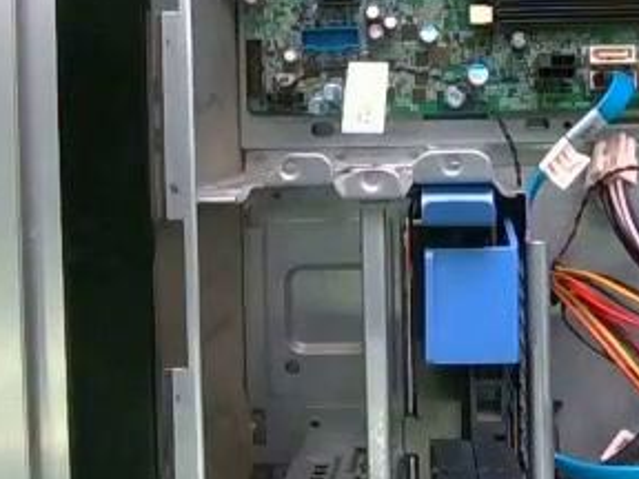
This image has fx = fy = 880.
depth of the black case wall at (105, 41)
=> About 0.186 m.
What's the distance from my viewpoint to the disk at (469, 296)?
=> That's 0.198 m.
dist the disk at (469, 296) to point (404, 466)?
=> It's about 0.044 m.
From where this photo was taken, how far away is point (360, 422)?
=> Close to 0.367 m.
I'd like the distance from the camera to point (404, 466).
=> Somewhere near 0.211 m.
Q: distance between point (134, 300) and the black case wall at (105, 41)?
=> About 0.055 m.
